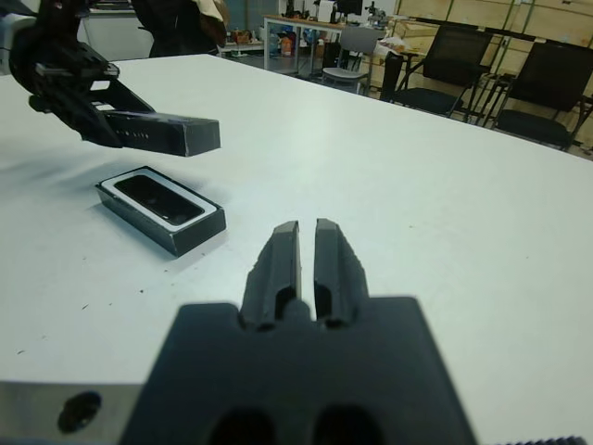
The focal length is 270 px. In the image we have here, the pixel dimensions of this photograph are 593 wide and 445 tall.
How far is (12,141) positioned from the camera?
1.060 feet

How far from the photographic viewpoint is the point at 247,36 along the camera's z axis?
3663 millimetres

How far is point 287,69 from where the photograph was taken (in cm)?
356.9

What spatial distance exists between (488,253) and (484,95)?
2.49 m

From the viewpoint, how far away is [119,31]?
2229 millimetres

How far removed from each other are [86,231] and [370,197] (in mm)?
257

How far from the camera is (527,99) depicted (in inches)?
72.74

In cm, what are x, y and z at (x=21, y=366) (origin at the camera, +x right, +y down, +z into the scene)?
(-14.7, 6.6, 13.6)

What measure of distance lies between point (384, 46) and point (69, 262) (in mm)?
2701

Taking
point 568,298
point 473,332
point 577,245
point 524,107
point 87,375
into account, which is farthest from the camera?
point 524,107

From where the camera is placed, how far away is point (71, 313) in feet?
0.53

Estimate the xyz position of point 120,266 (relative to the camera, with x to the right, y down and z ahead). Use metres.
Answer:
(-0.130, 0.020, 0.193)

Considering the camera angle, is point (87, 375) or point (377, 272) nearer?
point (87, 375)

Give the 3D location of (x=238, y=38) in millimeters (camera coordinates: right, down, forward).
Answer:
(-894, -2643, 3626)

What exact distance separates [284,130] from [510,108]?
91.07 inches

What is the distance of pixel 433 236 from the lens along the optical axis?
0.25 metres

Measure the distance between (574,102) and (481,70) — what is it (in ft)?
2.03

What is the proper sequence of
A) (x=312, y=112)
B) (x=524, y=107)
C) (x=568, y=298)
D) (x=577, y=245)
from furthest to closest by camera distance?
(x=524, y=107) → (x=312, y=112) → (x=577, y=245) → (x=568, y=298)

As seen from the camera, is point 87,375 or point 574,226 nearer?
point 87,375

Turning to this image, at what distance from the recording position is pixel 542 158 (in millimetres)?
425

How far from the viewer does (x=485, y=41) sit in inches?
74.15

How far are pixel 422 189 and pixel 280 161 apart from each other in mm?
173

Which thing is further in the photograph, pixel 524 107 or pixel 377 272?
pixel 524 107
